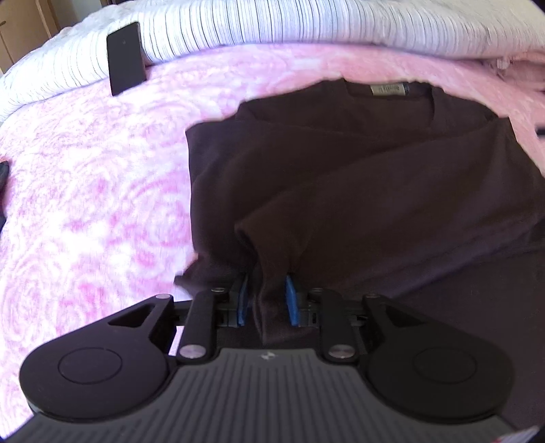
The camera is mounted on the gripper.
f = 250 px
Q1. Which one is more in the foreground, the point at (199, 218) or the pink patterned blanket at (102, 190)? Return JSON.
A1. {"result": "point at (199, 218)"}

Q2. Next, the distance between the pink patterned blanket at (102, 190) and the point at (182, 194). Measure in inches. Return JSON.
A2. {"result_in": 4.1}

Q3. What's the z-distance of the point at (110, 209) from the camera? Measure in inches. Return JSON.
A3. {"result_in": 8.3}

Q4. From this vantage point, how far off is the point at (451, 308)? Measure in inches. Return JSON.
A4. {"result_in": 5.4}

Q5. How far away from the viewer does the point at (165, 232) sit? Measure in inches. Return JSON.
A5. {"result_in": 7.6}

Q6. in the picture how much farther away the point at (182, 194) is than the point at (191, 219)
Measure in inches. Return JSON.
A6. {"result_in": 1.2}

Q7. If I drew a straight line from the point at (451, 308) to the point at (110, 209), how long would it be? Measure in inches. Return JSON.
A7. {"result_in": 11.8}

